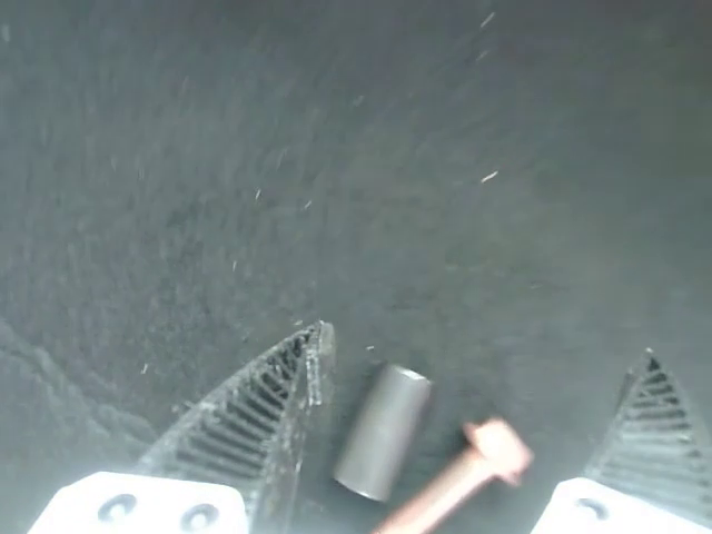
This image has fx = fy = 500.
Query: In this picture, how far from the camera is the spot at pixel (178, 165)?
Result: 8.1 inches
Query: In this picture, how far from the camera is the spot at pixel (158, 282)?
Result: 7.7 inches
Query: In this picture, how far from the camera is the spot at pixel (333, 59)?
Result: 8.2 inches
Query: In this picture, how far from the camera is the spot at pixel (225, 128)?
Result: 8.2 inches
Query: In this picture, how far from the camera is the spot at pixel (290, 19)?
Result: 8.4 inches
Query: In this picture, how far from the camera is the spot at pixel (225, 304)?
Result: 7.4 inches
